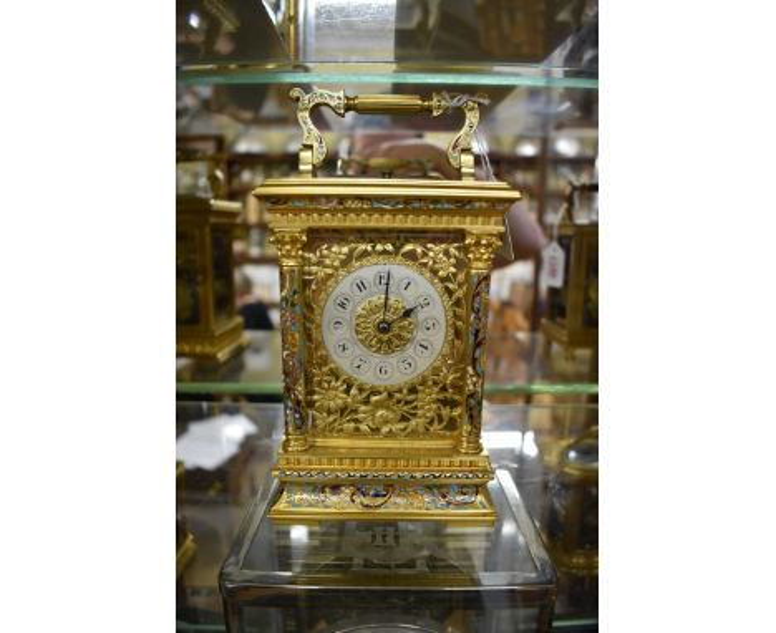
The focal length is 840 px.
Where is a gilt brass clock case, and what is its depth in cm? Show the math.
Position in the image: (370, 411)
Opposite edges: (380, 96), (383, 517)
Apparent size = √((383 - 380)² + (517 - 96)²) = 421 px
Actual size ≈ 19.2 cm
Depth = focal length × actual size / apparent size = 840 × 19.2 / 421 = 38.3 cm
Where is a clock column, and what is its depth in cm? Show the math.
Position in the image: (292, 335)
Opposite edges: (289, 229), (295, 451)
Apparent size = √((295 - 289)² + (451 - 229)²) = 222 px
Actual size ≈ 10.0 cm
Depth = focal length × actual size / apparent size = 840 × 10.0 / 222 = 37.8 cm
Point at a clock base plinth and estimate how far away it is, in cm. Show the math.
Position in the image: (385, 502)
Opposite edges: (276, 501), (493, 504)
Apparent size = √((493 - 276)² + (504 - 501)²) = 217 px
Actual size ≈ 10.0 cm
Depth = focal length × actual size / apparent size = 840 × 10.0 / 217 = 38.7 cm
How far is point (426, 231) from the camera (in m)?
0.37
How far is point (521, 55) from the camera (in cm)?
46.4
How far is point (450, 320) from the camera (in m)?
0.38
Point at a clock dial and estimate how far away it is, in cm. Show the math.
Position in the image: (383, 323)
Opposite edges: (324, 337), (443, 312)
Apparent size = √((443 - 324)² + (337 - 312)²) = 122 px
Actual size ≈ 5.5 cm
Depth = focal length × actual size / apparent size = 840 × 5.5 / 122 = 37.9 cm
